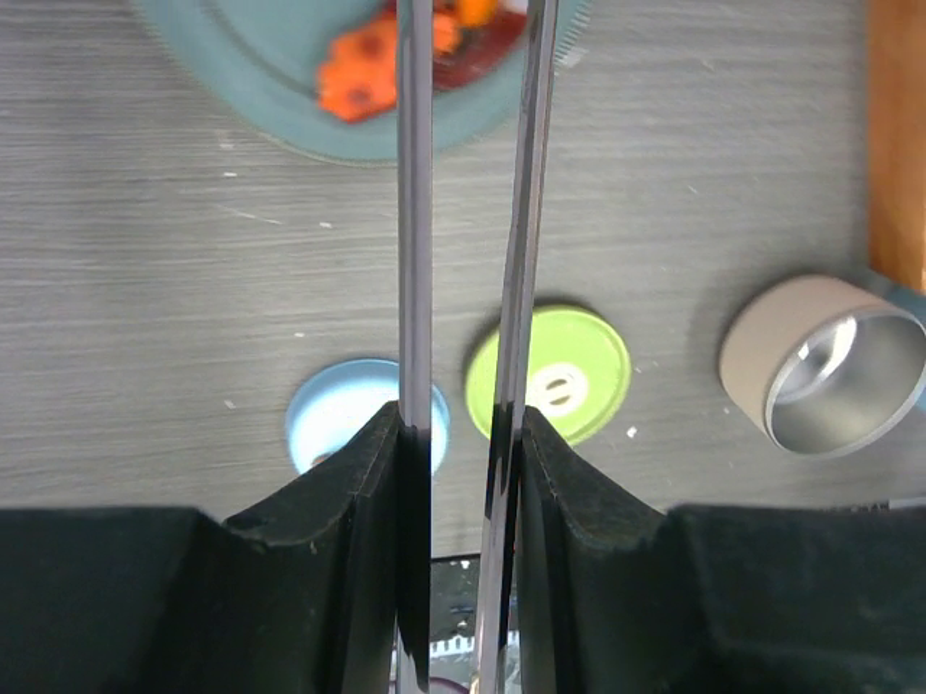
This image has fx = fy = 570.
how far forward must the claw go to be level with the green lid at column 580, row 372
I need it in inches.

6.1 inches

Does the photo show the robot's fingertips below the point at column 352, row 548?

no

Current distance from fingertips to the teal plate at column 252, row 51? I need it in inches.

8.6 inches

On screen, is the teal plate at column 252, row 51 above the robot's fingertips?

yes

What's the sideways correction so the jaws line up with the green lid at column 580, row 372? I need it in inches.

right 3.2 inches

